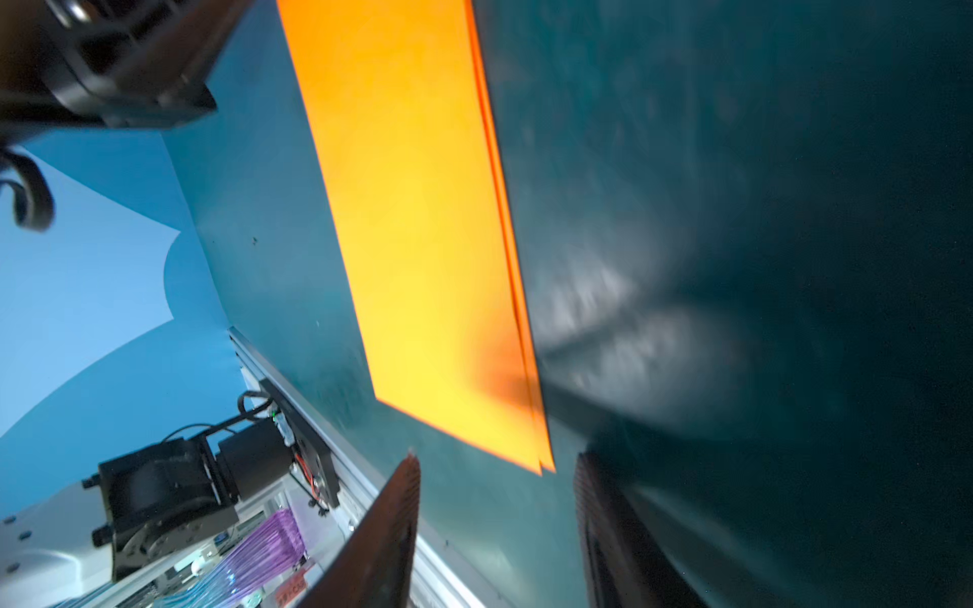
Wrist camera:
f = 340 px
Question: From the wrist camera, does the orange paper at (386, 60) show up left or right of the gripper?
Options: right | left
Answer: left

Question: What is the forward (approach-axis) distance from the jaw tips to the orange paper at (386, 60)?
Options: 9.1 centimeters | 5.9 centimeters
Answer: 5.9 centimeters

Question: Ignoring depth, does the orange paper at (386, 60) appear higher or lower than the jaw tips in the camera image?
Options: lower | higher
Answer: higher

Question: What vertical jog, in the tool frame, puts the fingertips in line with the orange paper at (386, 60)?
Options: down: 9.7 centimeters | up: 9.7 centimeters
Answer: up: 9.7 centimeters

